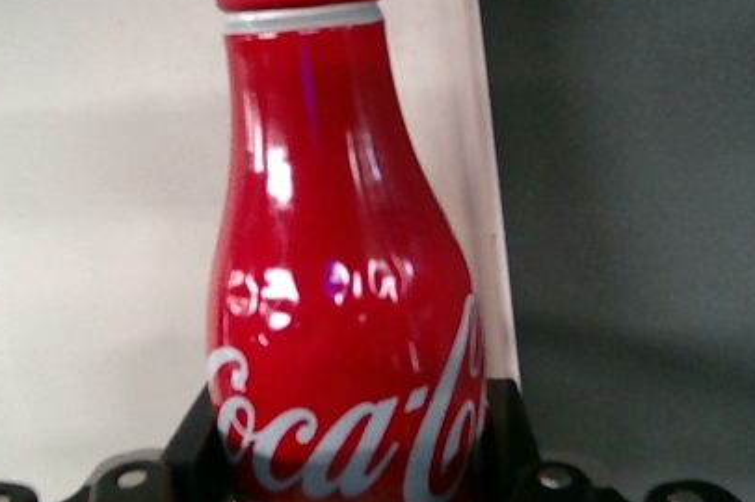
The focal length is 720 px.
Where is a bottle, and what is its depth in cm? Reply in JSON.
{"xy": [346, 350], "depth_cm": 11.5}
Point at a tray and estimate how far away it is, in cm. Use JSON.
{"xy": [12, 108], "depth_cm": 21.5}
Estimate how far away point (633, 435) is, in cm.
18.6
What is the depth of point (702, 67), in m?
0.17
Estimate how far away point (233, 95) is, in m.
0.12
